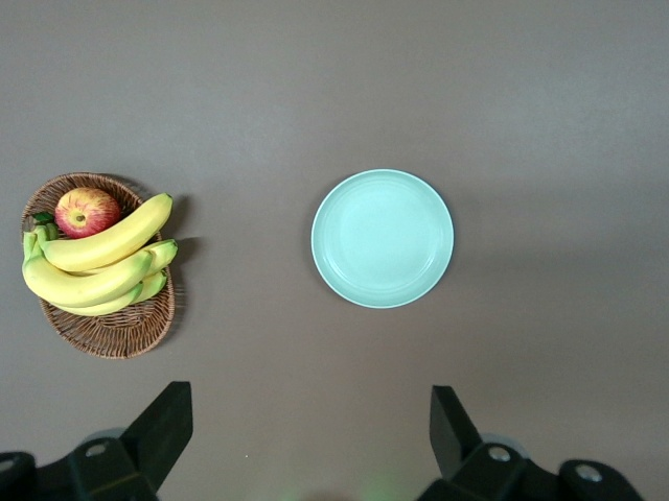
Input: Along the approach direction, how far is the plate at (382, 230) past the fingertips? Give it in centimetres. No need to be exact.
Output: Approximately 43 cm.
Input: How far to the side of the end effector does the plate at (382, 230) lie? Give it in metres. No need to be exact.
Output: 0.07 m to the right or so.
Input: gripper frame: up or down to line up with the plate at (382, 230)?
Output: It's up.
